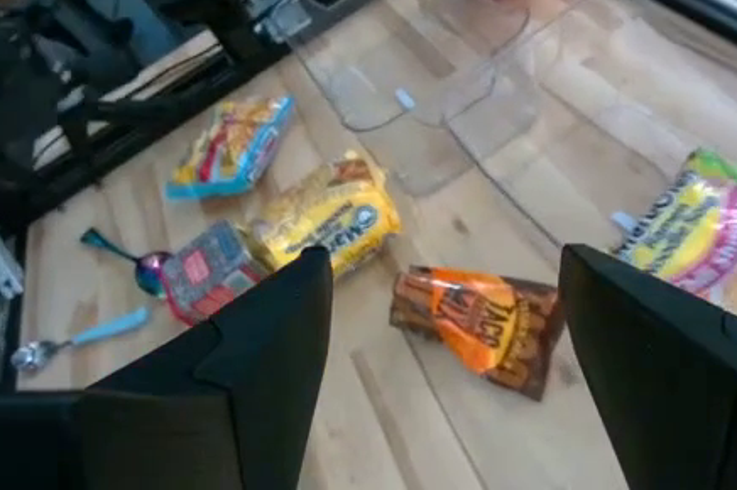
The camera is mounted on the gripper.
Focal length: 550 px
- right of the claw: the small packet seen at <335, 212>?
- no
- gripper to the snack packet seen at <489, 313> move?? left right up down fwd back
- 0.048 metres right / 0.167 metres down / 0.238 metres forward
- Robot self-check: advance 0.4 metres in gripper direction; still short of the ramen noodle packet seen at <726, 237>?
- no
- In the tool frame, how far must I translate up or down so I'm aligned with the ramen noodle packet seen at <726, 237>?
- 0.086 metres down
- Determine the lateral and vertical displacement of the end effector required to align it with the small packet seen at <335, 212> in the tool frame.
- 0.069 metres left / 0.125 metres down
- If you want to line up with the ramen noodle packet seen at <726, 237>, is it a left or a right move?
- right
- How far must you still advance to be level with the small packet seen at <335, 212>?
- about 0.322 metres
